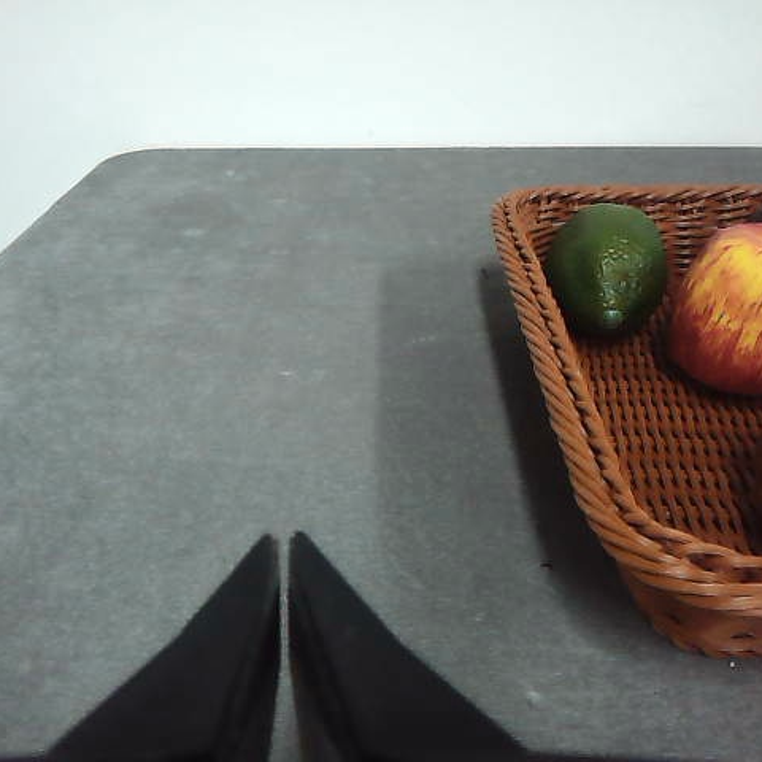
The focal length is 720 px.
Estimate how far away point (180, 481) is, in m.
0.307
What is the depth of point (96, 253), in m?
0.512
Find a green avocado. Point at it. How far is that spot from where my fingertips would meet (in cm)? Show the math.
Where the fingertips would meet: at (291, 555), depth ≈ 12.3 cm
Green avocado: at (607, 265), depth ≈ 34.4 cm
Ahead = object depth − fingertip depth = 34.4 − 12.3 = 22.1 cm
Right of the fingertips ≈ 15.2 cm
Down from the fingertips ≈ -8.5 cm
Distance = √(ahead² + right² + down²) = √(22.1² + 15.2² + (-8.5)²) = 28.1 cm
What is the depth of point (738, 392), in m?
0.313
